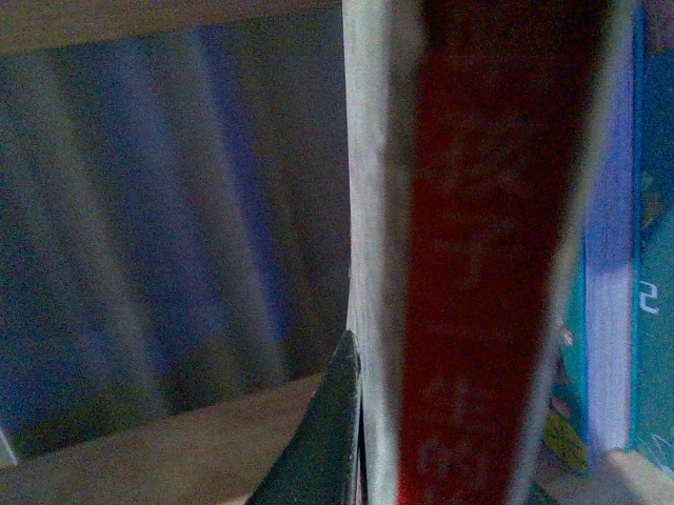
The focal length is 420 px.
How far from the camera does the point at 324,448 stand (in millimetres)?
65

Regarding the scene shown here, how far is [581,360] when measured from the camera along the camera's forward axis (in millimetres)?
229

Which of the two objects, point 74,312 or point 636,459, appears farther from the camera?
point 74,312

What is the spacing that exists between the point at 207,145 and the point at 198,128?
1.9 centimetres

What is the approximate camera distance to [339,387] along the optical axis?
3.01 inches

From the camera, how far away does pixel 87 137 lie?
1.406 ft

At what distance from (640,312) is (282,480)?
240mm

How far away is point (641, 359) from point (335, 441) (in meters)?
0.239

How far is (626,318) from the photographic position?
0.228 m

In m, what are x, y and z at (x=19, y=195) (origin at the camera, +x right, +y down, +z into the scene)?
(-0.333, -0.067, 0.437)

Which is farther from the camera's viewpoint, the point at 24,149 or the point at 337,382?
the point at 24,149

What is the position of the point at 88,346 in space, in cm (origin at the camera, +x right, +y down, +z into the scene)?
(-29.4, 10.5, 49.4)

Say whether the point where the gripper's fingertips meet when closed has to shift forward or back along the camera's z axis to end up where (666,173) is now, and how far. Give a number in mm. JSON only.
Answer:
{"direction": "forward", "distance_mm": 97}

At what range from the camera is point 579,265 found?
0.218m

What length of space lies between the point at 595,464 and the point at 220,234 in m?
0.405

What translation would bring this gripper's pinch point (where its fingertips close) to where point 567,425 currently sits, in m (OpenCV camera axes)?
(0.129, 0.079, 0.148)

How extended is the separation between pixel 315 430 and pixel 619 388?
0.243 m

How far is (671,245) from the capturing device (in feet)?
0.666

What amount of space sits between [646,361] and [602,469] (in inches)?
2.88

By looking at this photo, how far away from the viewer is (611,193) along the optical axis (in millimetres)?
211

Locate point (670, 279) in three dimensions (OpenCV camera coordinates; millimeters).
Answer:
(166, 10, 207)

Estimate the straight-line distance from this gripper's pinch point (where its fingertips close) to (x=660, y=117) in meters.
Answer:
0.193

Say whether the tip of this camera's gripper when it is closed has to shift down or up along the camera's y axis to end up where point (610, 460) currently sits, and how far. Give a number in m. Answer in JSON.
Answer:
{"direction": "down", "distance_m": 0.101}

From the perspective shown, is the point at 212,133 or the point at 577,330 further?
the point at 212,133

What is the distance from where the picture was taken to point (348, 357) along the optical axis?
8.5 cm

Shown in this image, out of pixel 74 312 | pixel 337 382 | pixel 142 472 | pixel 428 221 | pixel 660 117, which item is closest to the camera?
pixel 428 221

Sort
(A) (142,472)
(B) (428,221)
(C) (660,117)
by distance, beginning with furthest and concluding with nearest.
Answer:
(A) (142,472)
(C) (660,117)
(B) (428,221)
